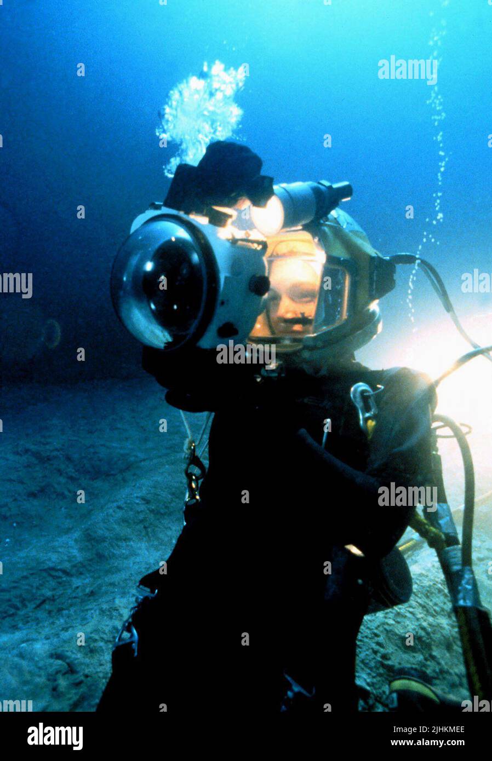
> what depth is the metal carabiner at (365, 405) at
0.928 m
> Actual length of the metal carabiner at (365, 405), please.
0.105 m
